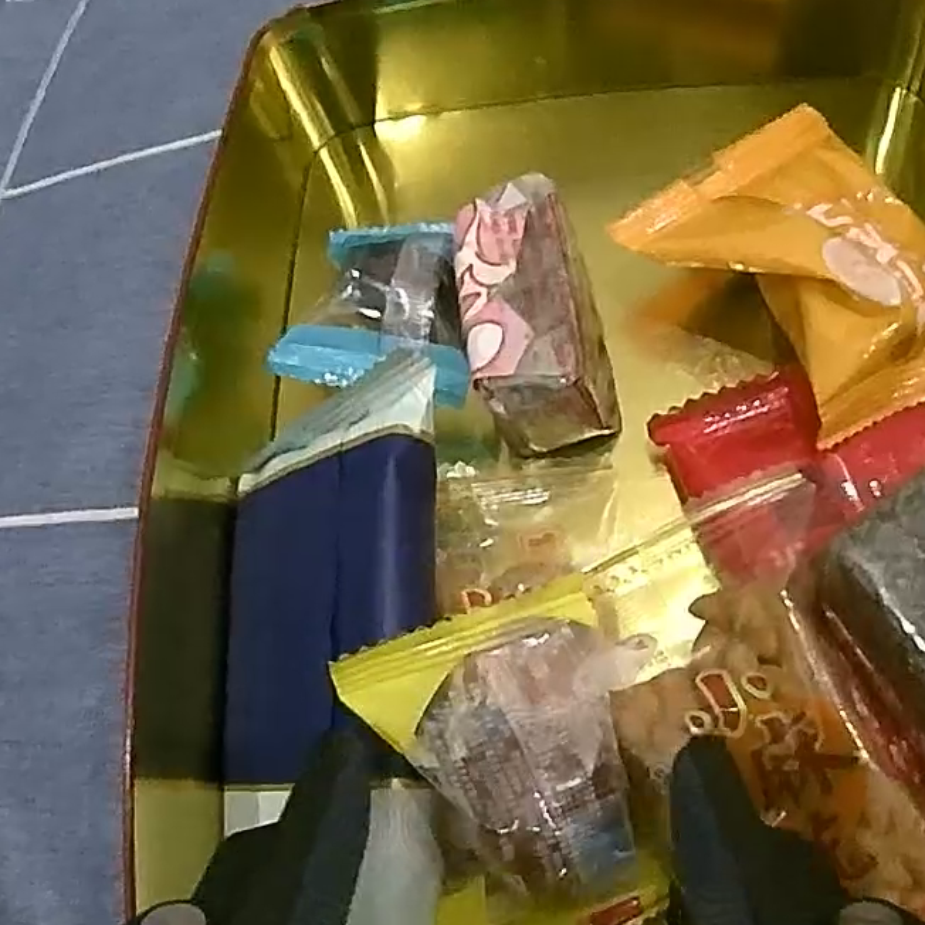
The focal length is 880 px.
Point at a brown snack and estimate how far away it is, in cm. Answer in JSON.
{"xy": [541, 373], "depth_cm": 15.7}
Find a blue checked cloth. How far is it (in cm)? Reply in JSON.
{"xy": [37, 85], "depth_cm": 27.2}
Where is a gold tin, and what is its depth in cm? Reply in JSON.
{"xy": [605, 73], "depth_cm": 20.9}
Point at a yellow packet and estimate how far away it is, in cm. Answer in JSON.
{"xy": [880, 315], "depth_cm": 15.0}
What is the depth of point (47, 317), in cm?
22.8
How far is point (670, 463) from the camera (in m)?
0.173
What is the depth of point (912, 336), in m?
0.153
